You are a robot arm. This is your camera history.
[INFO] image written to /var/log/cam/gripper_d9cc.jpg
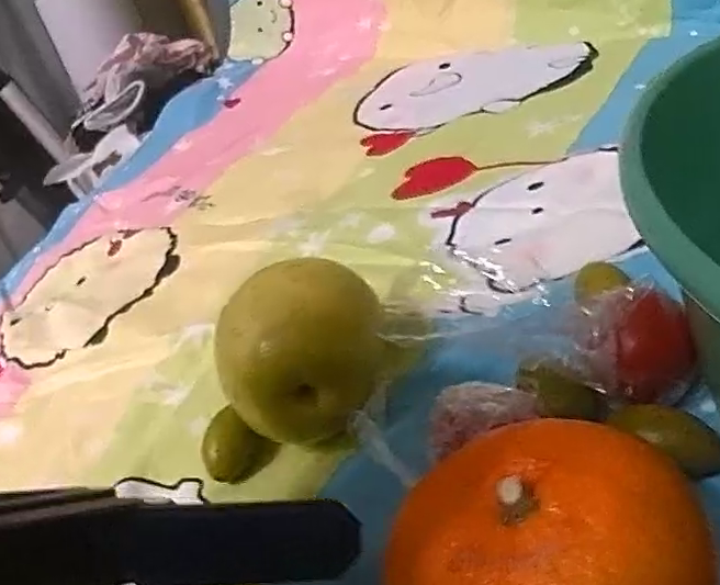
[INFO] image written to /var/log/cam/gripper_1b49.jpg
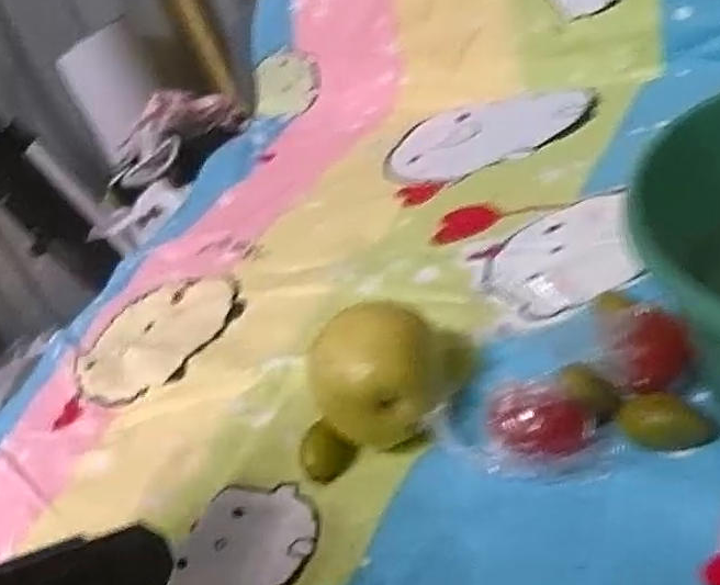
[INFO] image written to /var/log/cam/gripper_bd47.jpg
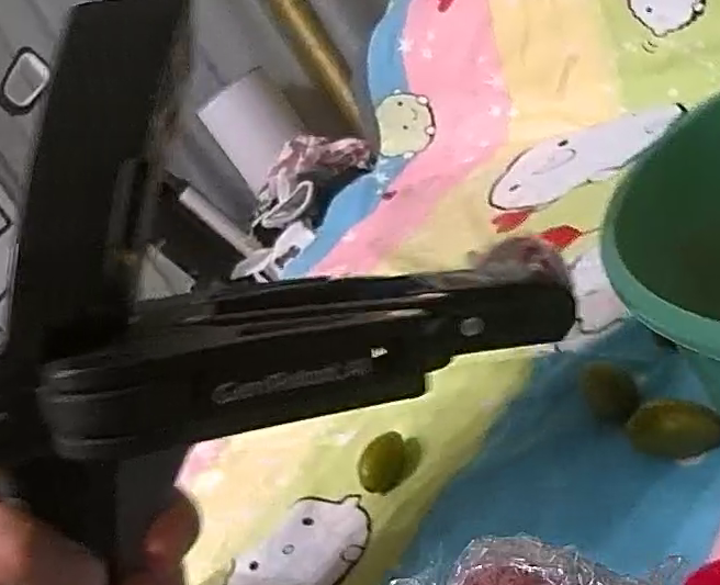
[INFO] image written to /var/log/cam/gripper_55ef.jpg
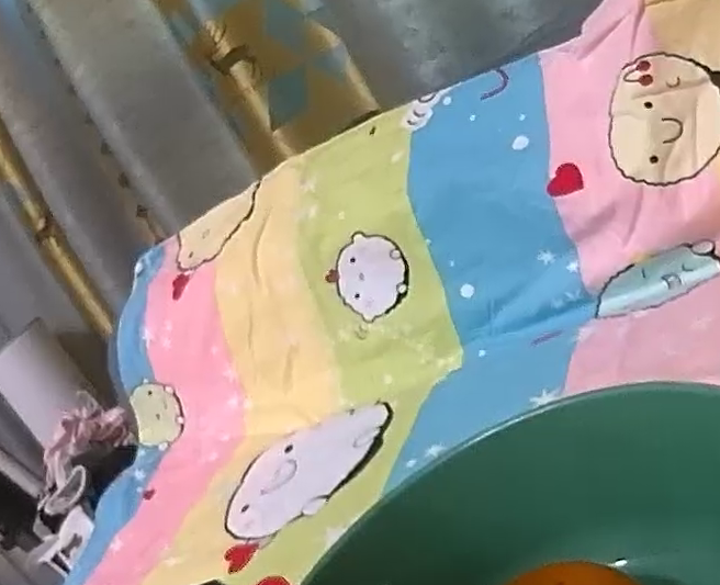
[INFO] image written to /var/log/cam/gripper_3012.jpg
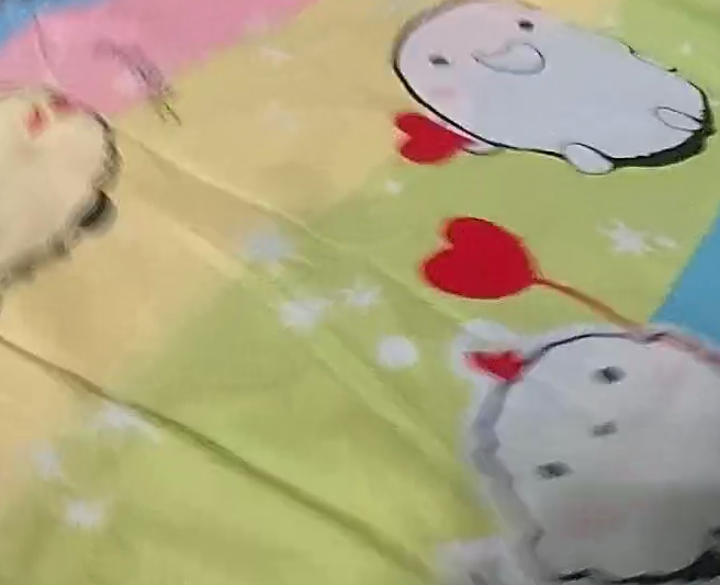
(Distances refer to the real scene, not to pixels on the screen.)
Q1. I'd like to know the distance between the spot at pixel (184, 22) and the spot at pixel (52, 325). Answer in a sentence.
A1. It comes to 20.6cm.

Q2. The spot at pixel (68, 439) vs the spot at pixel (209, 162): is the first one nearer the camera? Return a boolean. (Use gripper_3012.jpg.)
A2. True

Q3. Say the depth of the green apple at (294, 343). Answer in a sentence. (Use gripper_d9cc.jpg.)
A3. It's roughly 19.1cm from the lens.

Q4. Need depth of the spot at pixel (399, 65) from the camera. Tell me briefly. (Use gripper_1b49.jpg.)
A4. Depth: 64.3cm.

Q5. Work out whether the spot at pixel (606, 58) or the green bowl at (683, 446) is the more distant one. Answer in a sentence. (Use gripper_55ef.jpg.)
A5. The spot at pixel (606, 58) is farther.

